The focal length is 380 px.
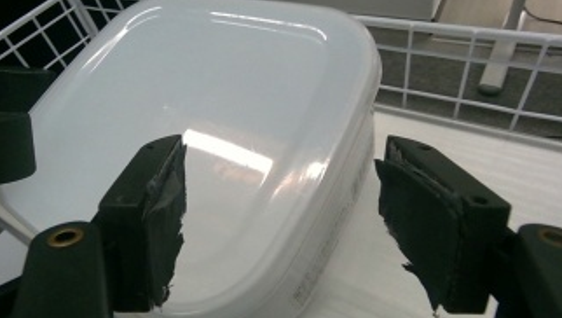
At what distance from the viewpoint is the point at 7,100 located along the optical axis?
173mm

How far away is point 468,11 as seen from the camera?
167.7 centimetres

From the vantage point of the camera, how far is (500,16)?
161.8 cm

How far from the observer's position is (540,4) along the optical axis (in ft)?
5.381

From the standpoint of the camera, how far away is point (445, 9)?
171.1cm

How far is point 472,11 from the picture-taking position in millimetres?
1672

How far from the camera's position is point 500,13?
5.368ft
